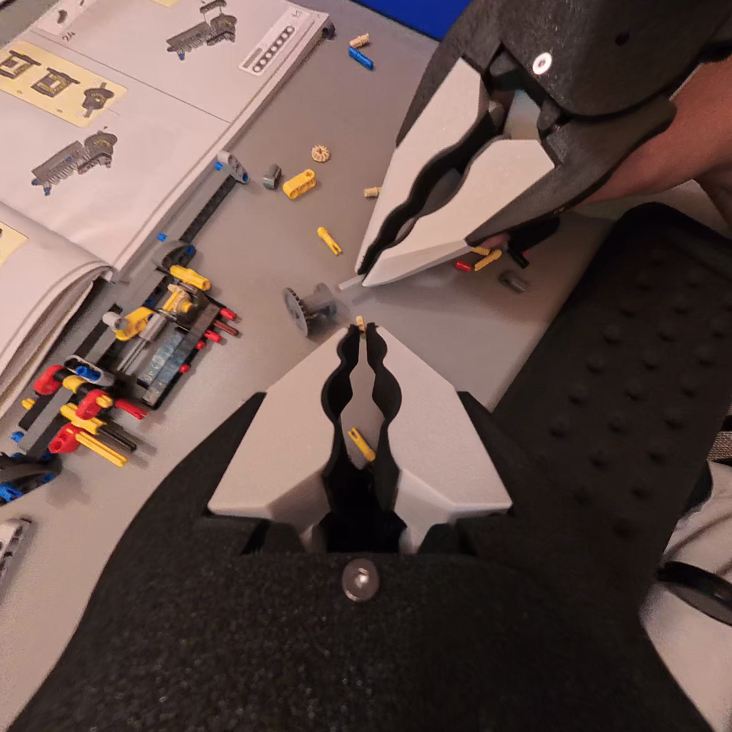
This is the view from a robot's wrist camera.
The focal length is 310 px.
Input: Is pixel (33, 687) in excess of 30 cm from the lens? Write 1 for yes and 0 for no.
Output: 0
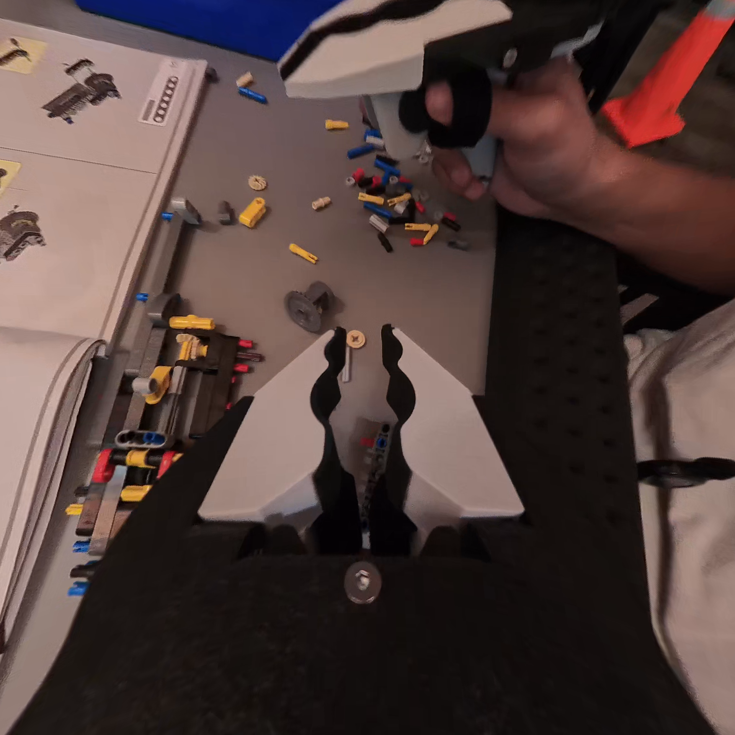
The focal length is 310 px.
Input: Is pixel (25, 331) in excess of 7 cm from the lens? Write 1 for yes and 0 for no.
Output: 1
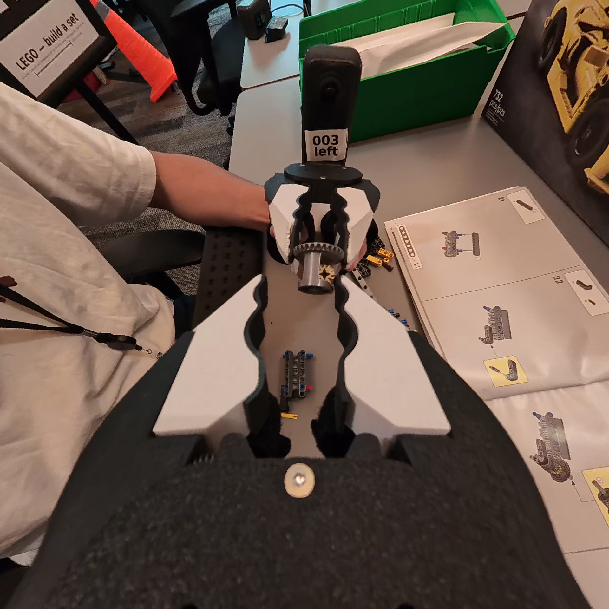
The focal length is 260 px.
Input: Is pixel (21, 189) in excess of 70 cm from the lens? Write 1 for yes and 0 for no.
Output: 0
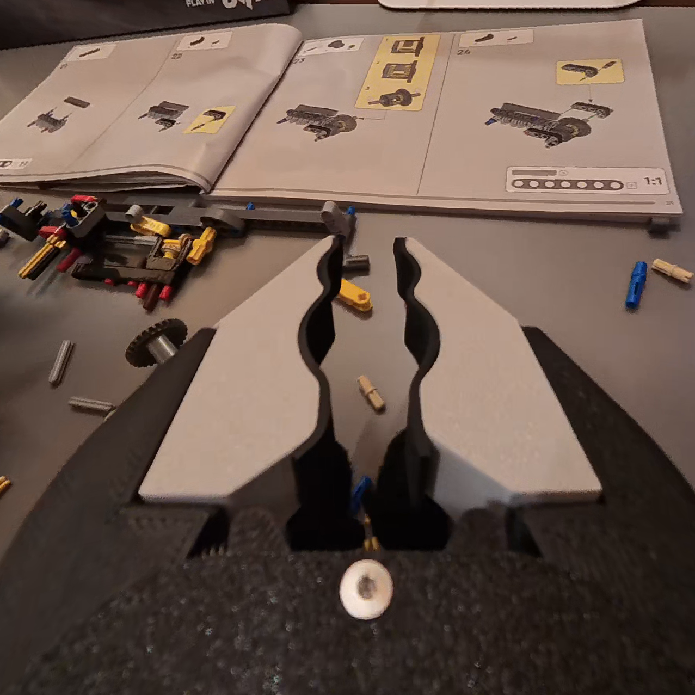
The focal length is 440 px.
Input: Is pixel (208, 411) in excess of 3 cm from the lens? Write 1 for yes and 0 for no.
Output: 1
